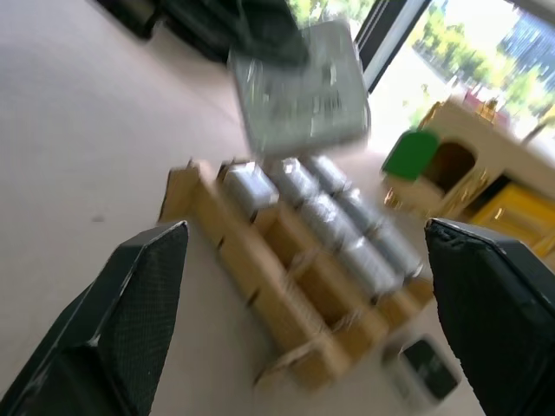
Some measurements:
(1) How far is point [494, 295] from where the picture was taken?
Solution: about 6.6 centimetres
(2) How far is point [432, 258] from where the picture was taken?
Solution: about 9.5 centimetres
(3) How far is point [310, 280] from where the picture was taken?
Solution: about 24.6 centimetres
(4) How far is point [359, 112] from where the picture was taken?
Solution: about 16.1 centimetres
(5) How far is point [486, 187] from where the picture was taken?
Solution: about 37.2 centimetres
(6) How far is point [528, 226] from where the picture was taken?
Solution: about 36.3 centimetres
